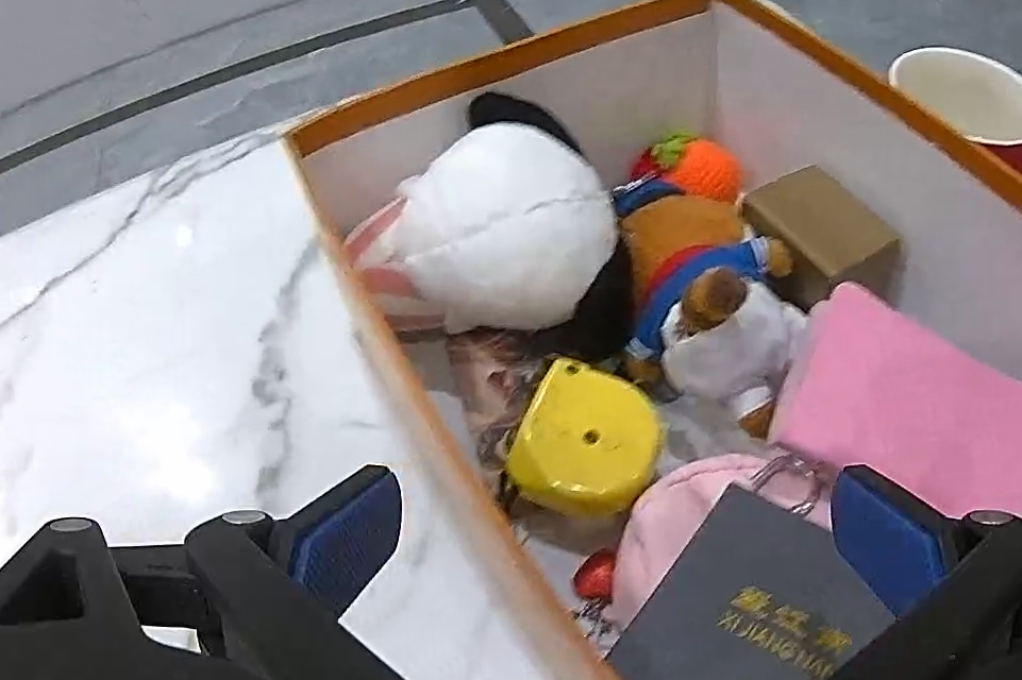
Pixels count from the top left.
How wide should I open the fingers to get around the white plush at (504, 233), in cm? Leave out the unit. 7.0
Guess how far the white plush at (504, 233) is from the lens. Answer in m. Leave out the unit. 0.246
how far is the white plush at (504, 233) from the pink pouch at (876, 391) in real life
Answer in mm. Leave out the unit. 123
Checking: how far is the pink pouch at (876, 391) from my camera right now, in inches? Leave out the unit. 8.7
